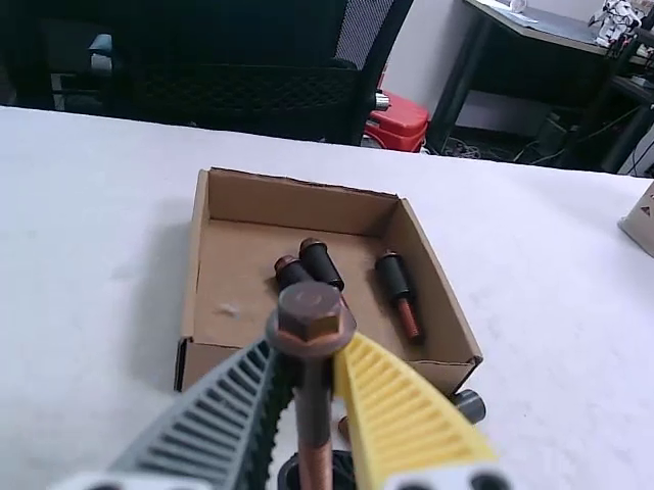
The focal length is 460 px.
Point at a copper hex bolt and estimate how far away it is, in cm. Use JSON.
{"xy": [389, 265], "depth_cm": 32.5}
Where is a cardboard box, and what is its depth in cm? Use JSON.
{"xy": [252, 219], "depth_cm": 34.9}
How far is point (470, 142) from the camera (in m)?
2.162
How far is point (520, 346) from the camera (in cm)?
32.1
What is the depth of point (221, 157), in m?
0.440
